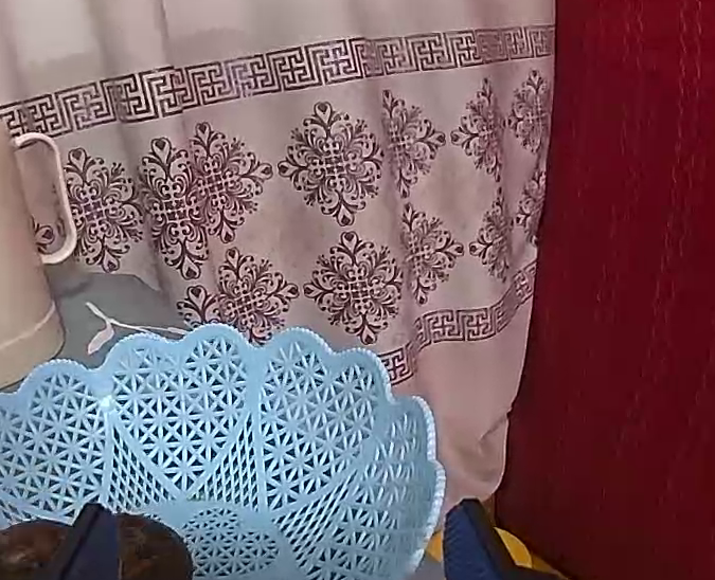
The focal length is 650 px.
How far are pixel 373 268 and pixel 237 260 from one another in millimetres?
170

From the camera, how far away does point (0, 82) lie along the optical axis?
56.8 centimetres

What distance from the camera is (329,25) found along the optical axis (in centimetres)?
72.8

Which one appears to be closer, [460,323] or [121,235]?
[121,235]

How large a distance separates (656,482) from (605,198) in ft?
1.435

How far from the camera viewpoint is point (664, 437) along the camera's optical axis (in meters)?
0.883

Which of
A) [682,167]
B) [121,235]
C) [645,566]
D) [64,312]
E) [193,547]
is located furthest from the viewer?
[645,566]

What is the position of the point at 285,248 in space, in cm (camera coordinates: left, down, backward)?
(9.0, -5.3, -81.4)

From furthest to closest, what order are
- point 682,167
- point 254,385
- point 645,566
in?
point 645,566
point 682,167
point 254,385

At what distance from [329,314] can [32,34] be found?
0.498 meters

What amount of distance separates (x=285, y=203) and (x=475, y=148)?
290 millimetres

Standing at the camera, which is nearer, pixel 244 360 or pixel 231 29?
pixel 244 360

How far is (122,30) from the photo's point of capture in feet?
1.917

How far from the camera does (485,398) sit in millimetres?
1047

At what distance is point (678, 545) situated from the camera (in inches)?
33.73

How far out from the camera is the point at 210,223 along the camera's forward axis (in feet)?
2.523

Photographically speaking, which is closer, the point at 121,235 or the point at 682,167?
the point at 121,235

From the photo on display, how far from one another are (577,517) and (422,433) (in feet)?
3.161

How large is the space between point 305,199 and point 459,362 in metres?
0.367

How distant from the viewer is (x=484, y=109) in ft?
2.907

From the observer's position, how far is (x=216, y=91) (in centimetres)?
72.4

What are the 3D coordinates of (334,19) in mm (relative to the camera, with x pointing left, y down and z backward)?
(21, -321, -728)

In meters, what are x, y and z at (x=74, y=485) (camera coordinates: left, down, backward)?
(0.125, 0.086, -0.262)
